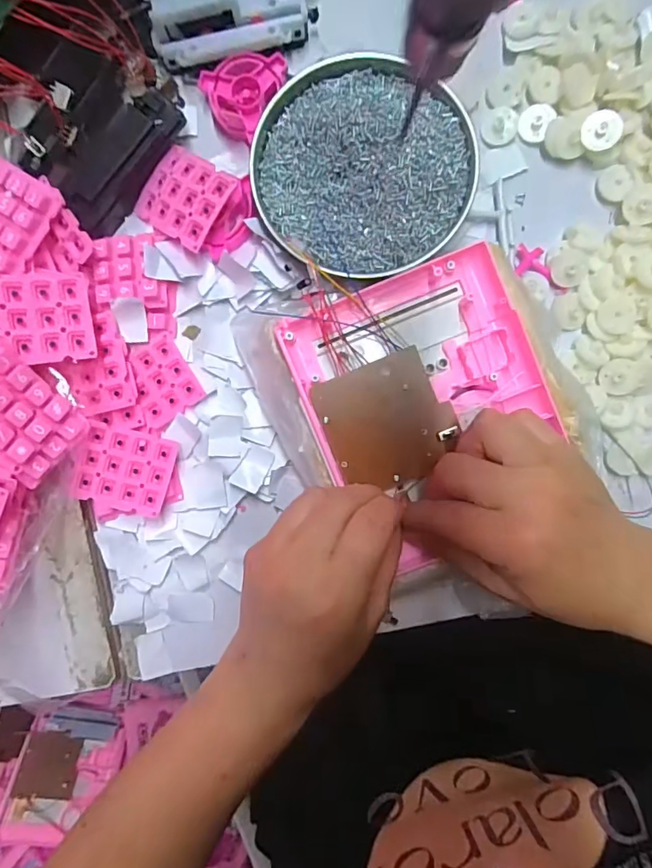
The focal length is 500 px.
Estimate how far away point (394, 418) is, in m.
0.285
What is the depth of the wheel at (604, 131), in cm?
30.9
